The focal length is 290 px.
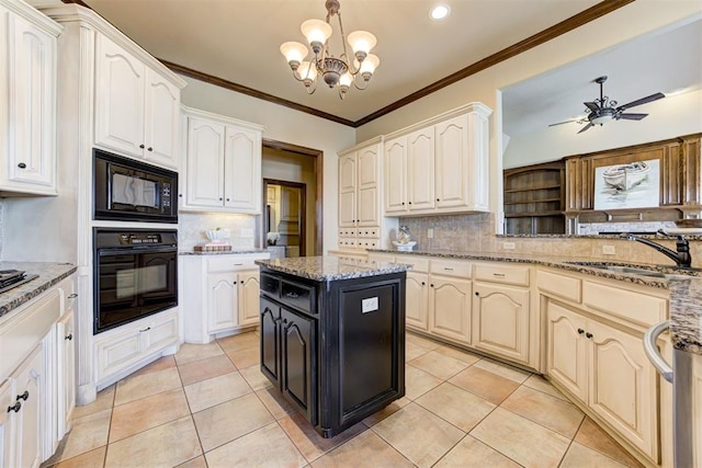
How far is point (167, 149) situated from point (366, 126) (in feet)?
9.92

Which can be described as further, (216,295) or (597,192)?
(597,192)

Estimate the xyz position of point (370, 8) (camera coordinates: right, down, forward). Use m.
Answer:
(0.16, -1.86, 2.36)

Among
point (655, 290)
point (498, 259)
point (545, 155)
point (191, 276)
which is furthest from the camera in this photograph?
point (545, 155)

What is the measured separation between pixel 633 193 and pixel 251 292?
504 cm

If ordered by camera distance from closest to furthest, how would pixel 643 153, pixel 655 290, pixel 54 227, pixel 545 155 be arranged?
pixel 655 290 → pixel 54 227 → pixel 643 153 → pixel 545 155

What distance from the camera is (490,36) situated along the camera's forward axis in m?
2.70

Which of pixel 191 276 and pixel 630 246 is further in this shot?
pixel 191 276

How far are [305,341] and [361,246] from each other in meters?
2.60

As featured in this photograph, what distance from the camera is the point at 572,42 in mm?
2490

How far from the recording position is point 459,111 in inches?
116

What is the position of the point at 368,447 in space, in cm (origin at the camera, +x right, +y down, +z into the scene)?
(9, 112, 149)

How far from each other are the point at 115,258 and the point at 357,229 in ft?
9.08

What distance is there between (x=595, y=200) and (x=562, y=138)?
1.04 metres

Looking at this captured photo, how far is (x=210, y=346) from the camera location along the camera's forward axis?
9.26 feet

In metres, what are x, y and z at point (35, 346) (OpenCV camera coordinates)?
(-1.26, 0.45, 1.14)

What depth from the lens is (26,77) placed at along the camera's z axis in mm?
1657

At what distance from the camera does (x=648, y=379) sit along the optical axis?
1.31m

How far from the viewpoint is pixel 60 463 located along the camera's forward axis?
1.37 meters

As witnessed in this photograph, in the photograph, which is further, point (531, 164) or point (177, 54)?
point (531, 164)

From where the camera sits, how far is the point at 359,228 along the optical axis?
4.11 metres

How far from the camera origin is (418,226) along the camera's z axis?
3.83 metres

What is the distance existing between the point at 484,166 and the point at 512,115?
1.74 m
